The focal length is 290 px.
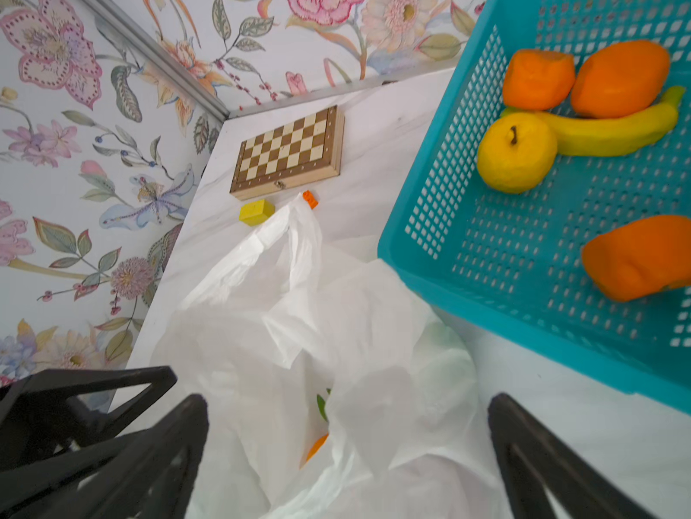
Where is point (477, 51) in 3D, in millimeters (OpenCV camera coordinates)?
(145, -214, 310)

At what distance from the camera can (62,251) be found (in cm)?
56.4

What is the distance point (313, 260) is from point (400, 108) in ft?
1.25

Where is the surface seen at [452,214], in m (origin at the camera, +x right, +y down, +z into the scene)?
(0.132, -0.052, 0.355)

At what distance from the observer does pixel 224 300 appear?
254 mm

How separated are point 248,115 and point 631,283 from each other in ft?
2.44

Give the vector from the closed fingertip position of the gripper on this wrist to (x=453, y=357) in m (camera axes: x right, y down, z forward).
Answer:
(0.093, 0.031, 0.154)

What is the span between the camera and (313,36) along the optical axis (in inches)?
20.30

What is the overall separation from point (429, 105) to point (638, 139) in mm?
253

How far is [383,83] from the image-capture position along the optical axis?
519mm

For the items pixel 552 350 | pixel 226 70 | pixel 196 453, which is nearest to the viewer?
pixel 196 453

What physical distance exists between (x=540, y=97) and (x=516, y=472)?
36.6cm

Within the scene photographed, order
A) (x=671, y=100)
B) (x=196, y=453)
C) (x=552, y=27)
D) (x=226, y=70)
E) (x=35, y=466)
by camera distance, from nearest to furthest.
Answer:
1. (x=196, y=453)
2. (x=35, y=466)
3. (x=671, y=100)
4. (x=552, y=27)
5. (x=226, y=70)

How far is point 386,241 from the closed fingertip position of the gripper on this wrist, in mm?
210

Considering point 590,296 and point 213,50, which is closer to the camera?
point 590,296

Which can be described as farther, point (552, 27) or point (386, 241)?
point (552, 27)

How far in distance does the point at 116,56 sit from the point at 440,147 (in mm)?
710

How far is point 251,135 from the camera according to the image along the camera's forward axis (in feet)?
2.17

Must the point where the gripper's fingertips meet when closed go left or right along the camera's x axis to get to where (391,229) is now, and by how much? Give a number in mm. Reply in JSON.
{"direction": "right", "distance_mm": 47}

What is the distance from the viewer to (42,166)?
523 millimetres

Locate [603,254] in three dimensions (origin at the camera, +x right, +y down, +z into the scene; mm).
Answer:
(215, -4, 243)

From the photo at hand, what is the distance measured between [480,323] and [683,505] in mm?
189

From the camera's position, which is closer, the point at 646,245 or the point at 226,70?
the point at 646,245

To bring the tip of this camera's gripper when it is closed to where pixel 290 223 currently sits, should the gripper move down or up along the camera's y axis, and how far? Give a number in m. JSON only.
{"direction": "up", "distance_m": 0.071}

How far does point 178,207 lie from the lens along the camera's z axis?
73.7 centimetres

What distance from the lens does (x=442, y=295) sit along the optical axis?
249mm

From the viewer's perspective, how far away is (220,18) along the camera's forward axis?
53.0cm
